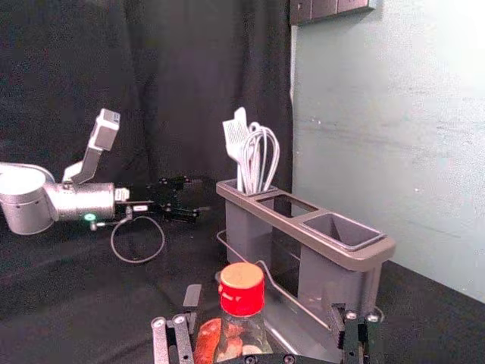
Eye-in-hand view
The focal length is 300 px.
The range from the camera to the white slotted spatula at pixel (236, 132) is 39 centimetres.
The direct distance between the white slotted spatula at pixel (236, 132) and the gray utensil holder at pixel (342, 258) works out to 21 centimetres.
